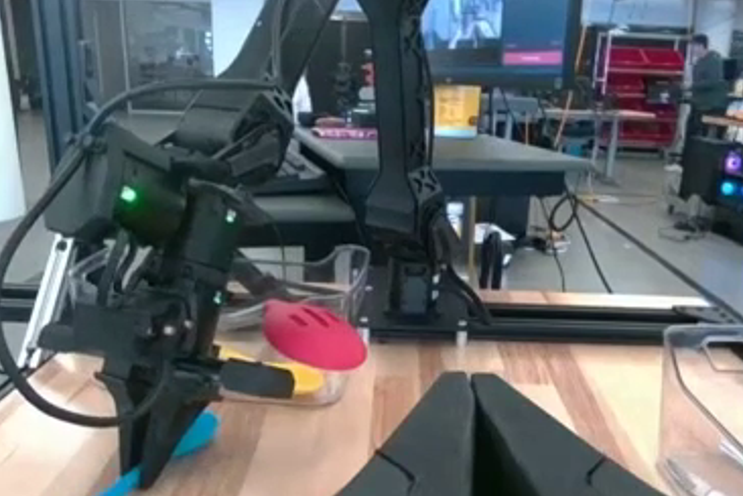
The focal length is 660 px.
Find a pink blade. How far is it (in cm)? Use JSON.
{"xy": [311, 334], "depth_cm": 47.5}
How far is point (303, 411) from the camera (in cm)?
57.2
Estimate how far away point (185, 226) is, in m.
0.443
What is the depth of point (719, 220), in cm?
476.4
